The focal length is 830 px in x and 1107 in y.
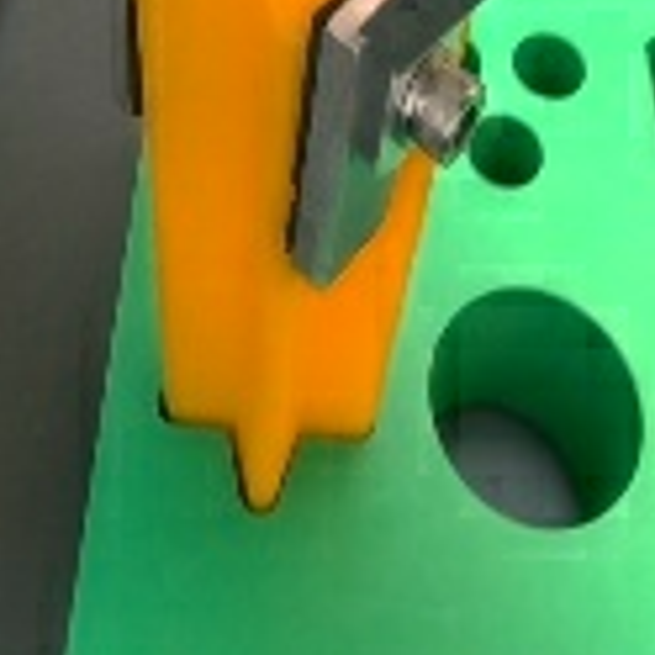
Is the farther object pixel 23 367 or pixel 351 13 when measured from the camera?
pixel 23 367

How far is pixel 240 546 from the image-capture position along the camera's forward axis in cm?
20.8

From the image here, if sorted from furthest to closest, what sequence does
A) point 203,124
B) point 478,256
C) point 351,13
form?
point 478,256, point 203,124, point 351,13

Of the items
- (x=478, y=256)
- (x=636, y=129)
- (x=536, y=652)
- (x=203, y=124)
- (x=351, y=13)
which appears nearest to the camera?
(x=351, y=13)

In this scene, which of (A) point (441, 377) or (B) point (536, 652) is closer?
(B) point (536, 652)

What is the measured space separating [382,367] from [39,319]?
0.501ft

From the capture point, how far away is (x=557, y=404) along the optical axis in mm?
265

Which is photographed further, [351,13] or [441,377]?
[441,377]

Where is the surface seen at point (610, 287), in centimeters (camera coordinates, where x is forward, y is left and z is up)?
(24.4, -7.7, 0.8)

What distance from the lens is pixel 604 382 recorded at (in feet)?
0.808

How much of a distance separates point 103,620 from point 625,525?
12.9 centimetres

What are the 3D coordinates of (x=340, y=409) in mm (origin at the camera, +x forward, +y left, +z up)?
(197, -3, -14)

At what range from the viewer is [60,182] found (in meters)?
0.313

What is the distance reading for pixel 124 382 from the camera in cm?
22.3

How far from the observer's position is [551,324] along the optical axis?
9.78 inches

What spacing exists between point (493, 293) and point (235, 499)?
86 millimetres

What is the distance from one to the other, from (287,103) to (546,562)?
0.389 feet

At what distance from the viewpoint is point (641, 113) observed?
0.270 meters

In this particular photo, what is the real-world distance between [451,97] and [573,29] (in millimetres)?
175

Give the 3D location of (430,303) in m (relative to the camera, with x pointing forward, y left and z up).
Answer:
(0.239, -0.028, 0.005)

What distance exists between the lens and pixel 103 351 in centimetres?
28.5

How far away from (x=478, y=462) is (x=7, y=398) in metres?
0.157

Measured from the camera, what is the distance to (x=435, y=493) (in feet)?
0.713
